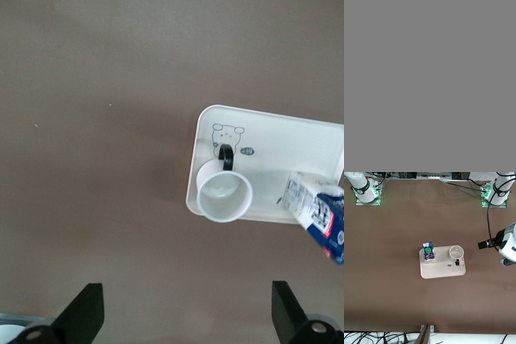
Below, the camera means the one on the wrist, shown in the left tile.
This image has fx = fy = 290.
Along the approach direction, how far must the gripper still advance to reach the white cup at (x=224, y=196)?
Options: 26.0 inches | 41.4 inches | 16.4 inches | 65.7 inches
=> 16.4 inches
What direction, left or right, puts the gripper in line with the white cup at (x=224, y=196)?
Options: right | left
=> right
